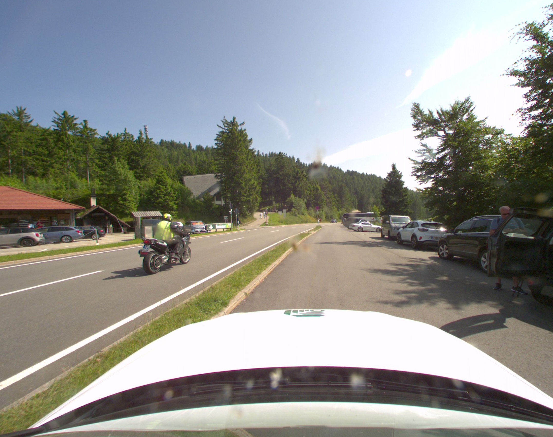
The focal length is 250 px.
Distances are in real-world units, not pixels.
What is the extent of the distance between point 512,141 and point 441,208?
7417 mm

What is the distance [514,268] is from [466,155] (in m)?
13.6

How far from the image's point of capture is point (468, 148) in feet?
44.3

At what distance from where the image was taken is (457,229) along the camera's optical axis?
8381 mm

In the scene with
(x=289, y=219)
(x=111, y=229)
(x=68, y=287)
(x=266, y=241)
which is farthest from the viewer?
(x=289, y=219)

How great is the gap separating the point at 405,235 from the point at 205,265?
11.2 meters

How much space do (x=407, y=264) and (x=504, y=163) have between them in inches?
275

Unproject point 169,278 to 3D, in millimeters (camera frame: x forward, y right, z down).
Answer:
(6659, -2666, 1504)

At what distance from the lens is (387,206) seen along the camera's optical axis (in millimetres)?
43228

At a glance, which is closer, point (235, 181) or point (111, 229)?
point (111, 229)

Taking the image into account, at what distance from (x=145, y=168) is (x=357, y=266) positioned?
8003 cm

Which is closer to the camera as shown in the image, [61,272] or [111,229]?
[61,272]

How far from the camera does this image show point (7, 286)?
628 centimetres

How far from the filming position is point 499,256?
3413mm

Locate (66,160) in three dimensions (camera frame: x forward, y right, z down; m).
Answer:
(60.73, -46.47, -12.74)

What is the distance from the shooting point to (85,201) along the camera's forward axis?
40.6 meters

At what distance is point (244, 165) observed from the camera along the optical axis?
160 ft

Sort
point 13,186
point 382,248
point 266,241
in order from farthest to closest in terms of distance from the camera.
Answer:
point 13,186 > point 266,241 > point 382,248

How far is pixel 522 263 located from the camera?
12.0ft

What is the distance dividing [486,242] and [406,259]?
17.9 ft

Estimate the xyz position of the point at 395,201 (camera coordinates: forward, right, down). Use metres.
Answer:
(41.45, 20.76, -2.96)

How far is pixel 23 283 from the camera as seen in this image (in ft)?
21.5
